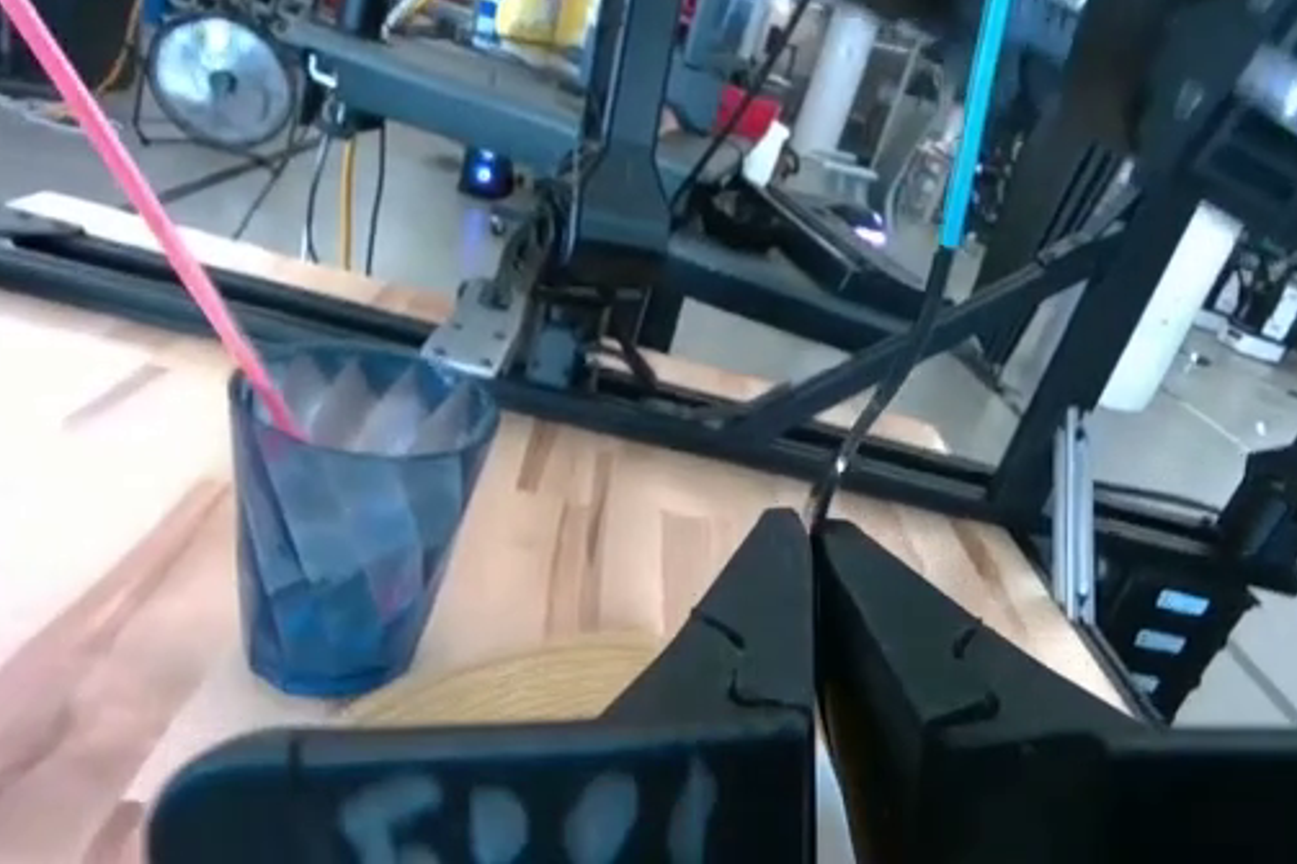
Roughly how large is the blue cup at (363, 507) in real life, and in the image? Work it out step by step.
True size ≈ 13.1 cm
Endpoints: (363, 349), (363, 692)
Size in pixels = 692 − 349 = 343 px
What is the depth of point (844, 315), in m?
0.844
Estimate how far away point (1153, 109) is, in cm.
19.8
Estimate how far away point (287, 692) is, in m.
0.306
